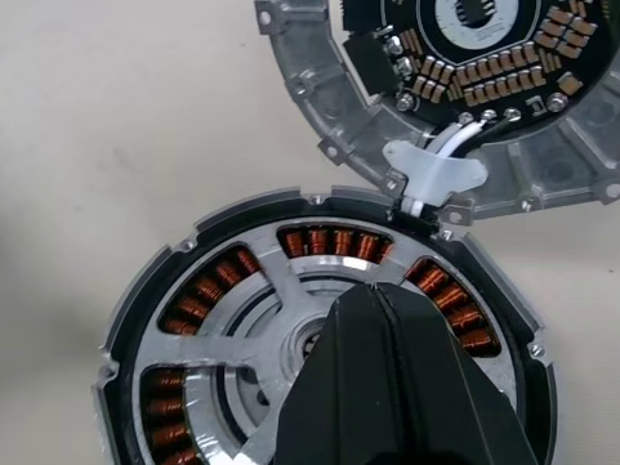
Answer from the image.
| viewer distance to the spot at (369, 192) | 12.7 cm |
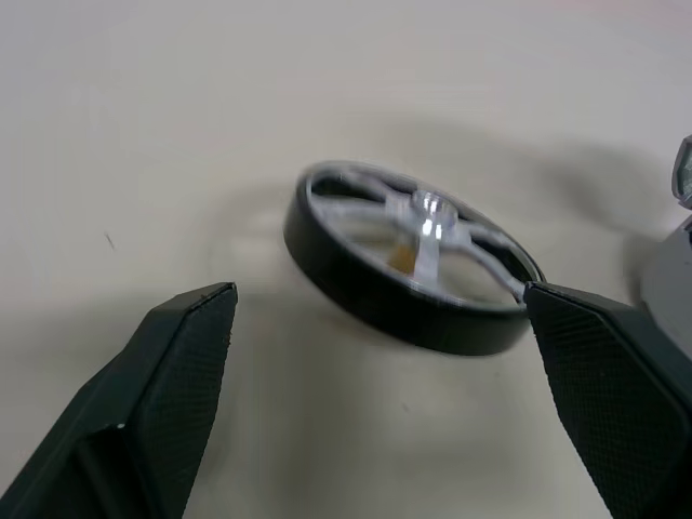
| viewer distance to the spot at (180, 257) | 13.1 cm |
